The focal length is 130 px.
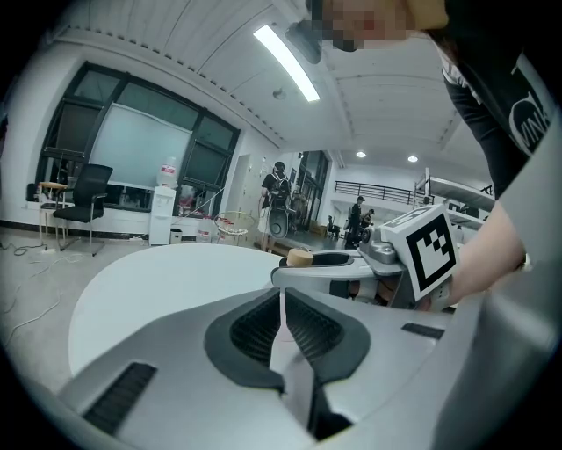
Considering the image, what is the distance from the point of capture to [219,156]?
2.47m

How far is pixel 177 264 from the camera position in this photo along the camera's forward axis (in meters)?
0.27

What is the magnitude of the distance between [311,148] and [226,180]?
6.841 ft

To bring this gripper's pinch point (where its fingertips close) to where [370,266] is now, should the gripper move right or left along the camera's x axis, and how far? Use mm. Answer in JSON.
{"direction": "right", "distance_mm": 74}

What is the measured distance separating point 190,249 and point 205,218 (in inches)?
82.85

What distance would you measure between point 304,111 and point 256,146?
4.263 ft

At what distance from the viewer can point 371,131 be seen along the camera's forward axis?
6.502 feet

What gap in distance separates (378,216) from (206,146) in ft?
28.25

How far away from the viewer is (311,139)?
2.83 m

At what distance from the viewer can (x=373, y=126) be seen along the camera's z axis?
1.82 meters

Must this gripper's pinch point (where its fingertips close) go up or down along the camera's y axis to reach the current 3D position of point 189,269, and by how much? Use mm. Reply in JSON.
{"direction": "down", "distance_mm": 57}

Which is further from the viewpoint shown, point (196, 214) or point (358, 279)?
point (196, 214)

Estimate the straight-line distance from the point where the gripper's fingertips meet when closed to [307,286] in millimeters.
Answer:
24

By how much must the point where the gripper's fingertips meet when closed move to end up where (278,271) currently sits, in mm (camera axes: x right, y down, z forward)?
(-11, -3, 28)

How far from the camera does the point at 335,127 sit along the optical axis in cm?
223.7

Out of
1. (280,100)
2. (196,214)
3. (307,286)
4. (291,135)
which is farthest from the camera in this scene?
(291,135)

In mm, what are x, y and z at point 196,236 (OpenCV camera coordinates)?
(-1532, 228, 2151)

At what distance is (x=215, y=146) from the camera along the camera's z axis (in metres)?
2.30

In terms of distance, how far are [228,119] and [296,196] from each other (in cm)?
306.2

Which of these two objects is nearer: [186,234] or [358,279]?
[358,279]

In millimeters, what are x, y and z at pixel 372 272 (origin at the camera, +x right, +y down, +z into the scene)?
(81, 42, 100)

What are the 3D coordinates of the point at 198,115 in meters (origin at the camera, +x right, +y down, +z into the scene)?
(-1.587, -2.101, 1.883)

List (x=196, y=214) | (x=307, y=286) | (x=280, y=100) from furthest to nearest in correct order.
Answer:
(x=196, y=214) → (x=280, y=100) → (x=307, y=286)

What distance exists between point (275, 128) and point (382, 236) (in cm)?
355.7

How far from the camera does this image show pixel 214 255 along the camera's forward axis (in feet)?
1.18

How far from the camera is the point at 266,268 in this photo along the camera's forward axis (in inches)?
16.03
